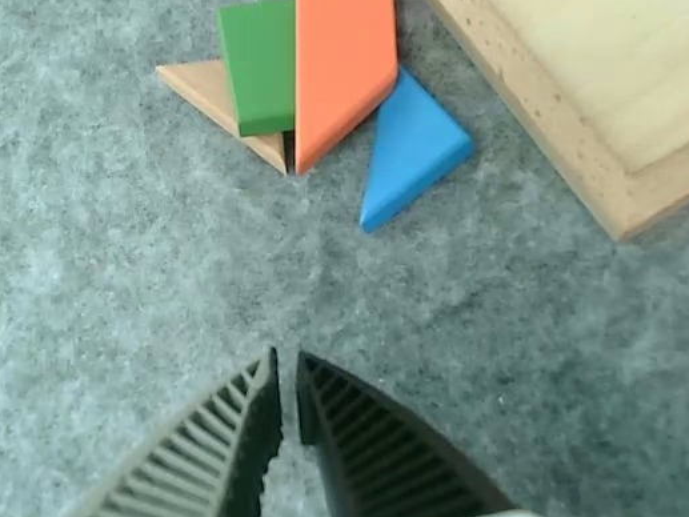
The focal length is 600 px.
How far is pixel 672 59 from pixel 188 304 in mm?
126

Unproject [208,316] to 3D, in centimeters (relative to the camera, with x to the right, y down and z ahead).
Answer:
(-3.4, 1.4, 14.8)

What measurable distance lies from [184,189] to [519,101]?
83mm

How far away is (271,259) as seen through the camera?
0.15 m

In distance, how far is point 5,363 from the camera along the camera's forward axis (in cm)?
15.5

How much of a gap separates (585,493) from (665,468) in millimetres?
17

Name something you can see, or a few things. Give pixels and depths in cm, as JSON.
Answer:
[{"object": "tan triangle", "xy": [215, 92], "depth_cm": 15.3}]

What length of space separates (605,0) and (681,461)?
0.342ft

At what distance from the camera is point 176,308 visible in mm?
149

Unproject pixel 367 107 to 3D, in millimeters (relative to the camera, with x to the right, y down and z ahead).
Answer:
(5, -36, 145)

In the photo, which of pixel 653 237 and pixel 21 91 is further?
pixel 21 91

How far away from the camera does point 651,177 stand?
0.433ft

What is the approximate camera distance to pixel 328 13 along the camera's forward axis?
0.493ft

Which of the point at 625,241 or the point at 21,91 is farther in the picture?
the point at 21,91

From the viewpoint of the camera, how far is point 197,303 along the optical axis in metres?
0.15

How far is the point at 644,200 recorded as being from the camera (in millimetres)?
131

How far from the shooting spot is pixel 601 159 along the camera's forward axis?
135 millimetres
